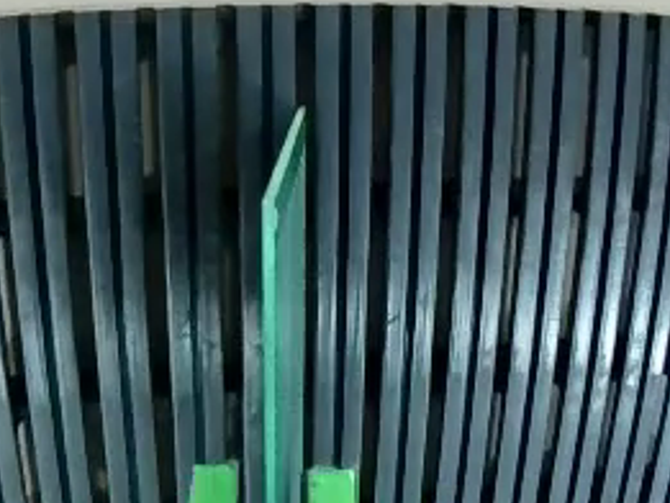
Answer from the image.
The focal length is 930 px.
| camera range to the spot at pixel (111, 250) | 18.7 cm |
| sensor-to-spot at pixel (460, 44) distance | 19.1 cm |
| farther from viewpoint the spot at pixel (211, 80) vs the spot at pixel (465, 470) | the spot at pixel (465, 470) |
| the spot at pixel (601, 229) camera distance | 20.7 cm |
